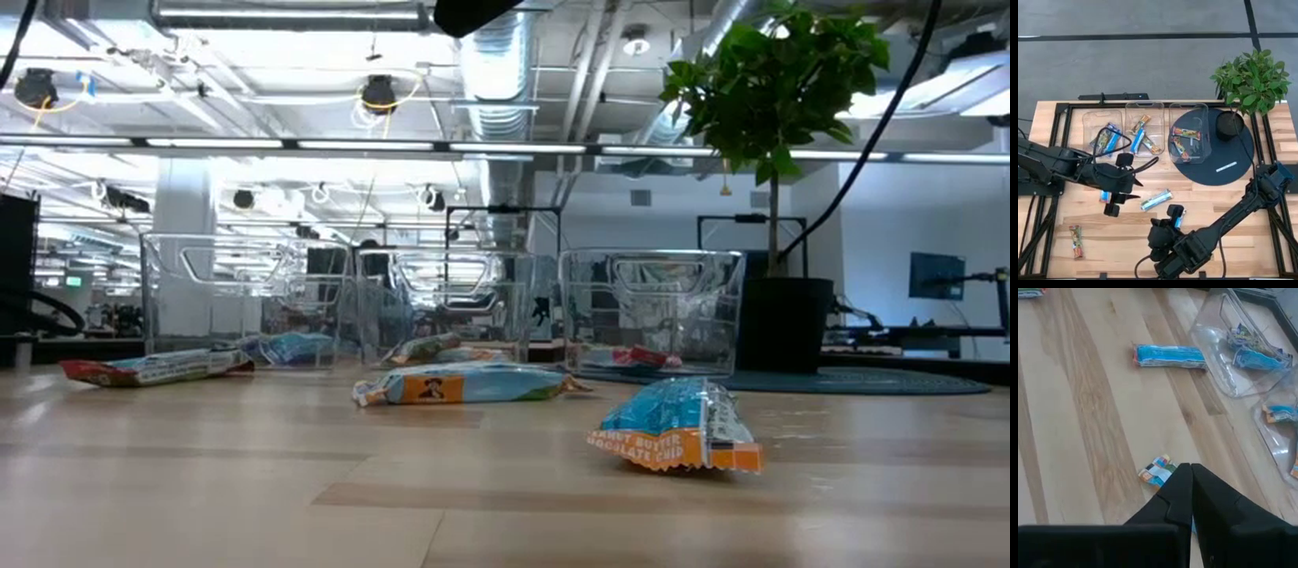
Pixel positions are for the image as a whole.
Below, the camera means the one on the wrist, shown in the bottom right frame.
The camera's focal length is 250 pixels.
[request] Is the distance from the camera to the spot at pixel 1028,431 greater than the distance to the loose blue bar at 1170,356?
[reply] no
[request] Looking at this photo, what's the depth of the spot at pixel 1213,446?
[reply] Looks like 332 millimeters.
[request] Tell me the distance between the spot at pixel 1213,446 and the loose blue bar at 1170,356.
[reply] My estimate is 139 millimeters.
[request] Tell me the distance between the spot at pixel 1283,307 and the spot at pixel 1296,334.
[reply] Looks like 90 millimeters.
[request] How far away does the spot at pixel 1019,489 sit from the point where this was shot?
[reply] Depth: 215 millimeters.
